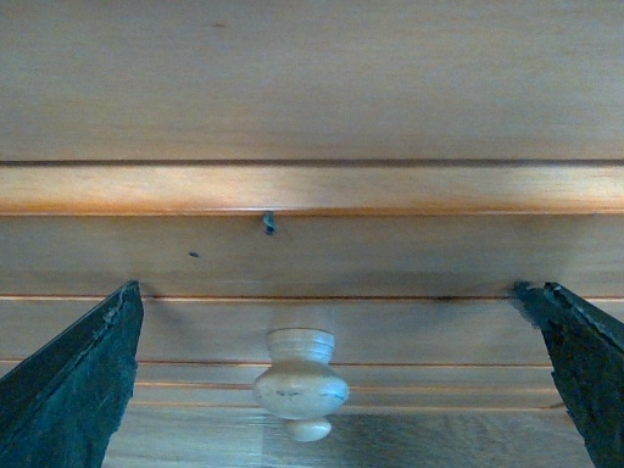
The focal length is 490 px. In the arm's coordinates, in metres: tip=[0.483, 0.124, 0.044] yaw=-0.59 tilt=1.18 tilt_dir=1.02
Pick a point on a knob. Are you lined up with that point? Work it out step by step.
Knob: pixel (301, 384)
Spot straight below the gripper: (330, 292)
Offset right in the picture ≈ -0.007 m
Offset up in the picture ≈ -0.012 m
Picture right, in the arm's axes = (cos(yaw), sin(yaw)) = (cos(-0.59), sin(-0.59)) = (0.831, -0.556)
Picture up, in the arm's axes = (-sin(yaw), cos(yaw)) = (0.556, 0.831)
Move = offset right × picture right + offset up × picture up = -0.007 × (0.831, -0.556) + (-0.012) × (0.556, 0.831) = (-0.012, -0.006) m
New position = tip + move = (0.483, 0.124) + (-0.012, -0.006) = (0.471, 0.118) m
Distance to move = √((-0.012)² + (-0.006)²) = 0.013 m
Lined up (within 0.02 m)? 0.013 < 0.02, so yes
